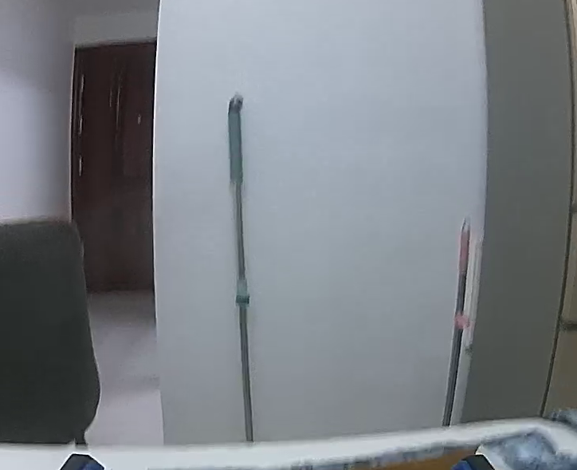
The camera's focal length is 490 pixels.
Straight-line distance, the point at (529, 310) to the point at (247, 302)?
a: 2.81m b: 1.46m c: 0.75m
Answer: c: 0.75m
Straight-line distance, the point at (163, 183) to the point at (22, 411)?
a: 1.11m b: 0.71m
Answer: b: 0.71m
Straight-line distance, the point at (354, 392) to the point at (56, 167)?
a: 1.56m b: 0.78m c: 3.13m
Answer: c: 3.13m
what is distance of the point at (22, 411) to the camera
a: 0.89m b: 1.83m c: 0.44m d: 3.76m
Answer: a: 0.89m
Compute the depth of the point at (56, 167) in camera coordinates.
a: 3.57m b: 7.45m
Answer: a: 3.57m
Of the point at (247, 302) and the point at (529, 310), is the latter farther from the camera?
a: Yes b: No
Answer: b: No
So how far away from us is the point at (354, 392) in this picture?
a: 1.43m b: 7.41m c: 2.47m d: 4.28m
Answer: a: 1.43m
What's the distance to the point at (468, 84) from the camera position?
a: 2.26m b: 1.36m c: 3.75m d: 0.82m
Answer: b: 1.36m
